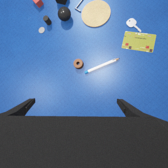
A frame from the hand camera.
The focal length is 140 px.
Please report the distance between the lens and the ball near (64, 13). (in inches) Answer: 16.9 inches
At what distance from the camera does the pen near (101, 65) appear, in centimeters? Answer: 41.3 centimeters
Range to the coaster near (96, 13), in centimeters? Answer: 44.6 centimeters
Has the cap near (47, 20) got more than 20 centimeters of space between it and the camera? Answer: Yes
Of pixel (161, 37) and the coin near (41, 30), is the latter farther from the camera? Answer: Yes
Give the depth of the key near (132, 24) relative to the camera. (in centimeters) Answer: 42.0 centimeters
